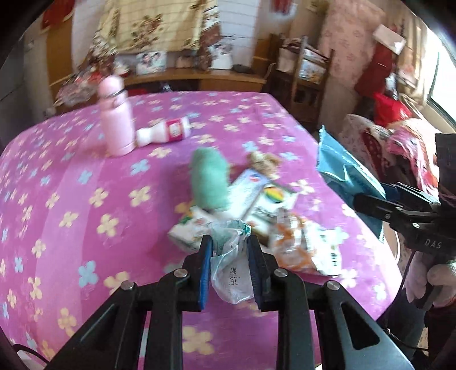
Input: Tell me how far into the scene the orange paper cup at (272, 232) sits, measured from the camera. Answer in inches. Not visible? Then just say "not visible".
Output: not visible
